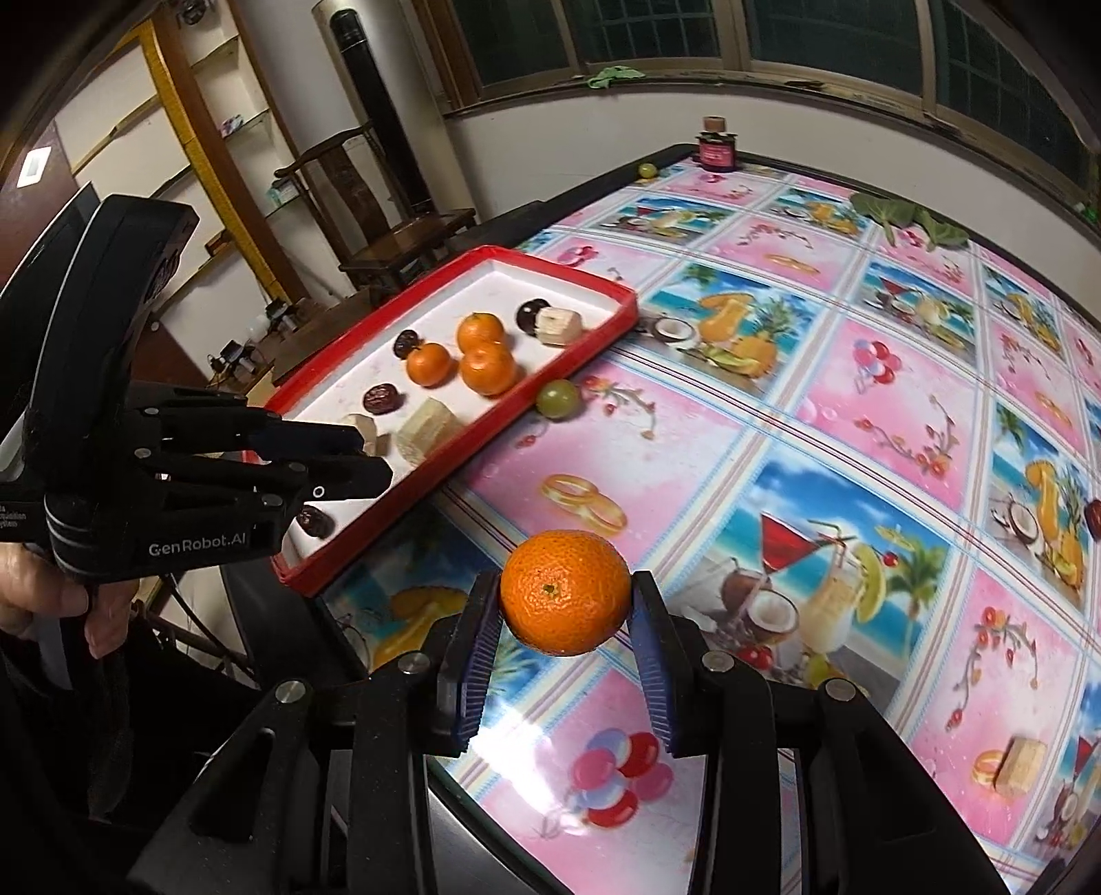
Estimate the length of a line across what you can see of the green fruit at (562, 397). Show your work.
Actual size: about 2.7 cm
Edge pixels: (538, 410), (577, 390)
Size in the image = sqrt((577 - 538)^2 + (410 - 390)^2) = 44 px
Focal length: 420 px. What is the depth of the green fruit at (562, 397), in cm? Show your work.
Depth = focal length * actual size / size in the image = 420 * 2.7 / 44 = 25.8 cm
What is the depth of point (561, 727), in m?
0.161
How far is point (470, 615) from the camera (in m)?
0.096
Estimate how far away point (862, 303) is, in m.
0.269
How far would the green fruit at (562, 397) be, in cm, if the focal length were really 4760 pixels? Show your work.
Depth = focal length * actual size / size in the image = 4760 * 2.7 / 44 = 292.1 cm
